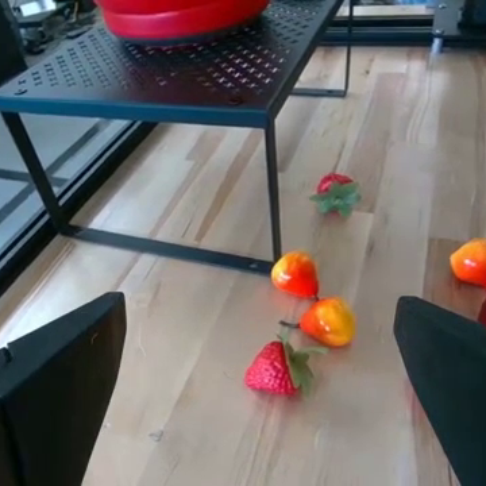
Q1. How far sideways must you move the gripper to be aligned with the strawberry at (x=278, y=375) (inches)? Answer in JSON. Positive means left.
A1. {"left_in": -0.8}

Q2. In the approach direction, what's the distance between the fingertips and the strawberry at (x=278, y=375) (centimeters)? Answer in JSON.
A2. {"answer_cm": 11.6}

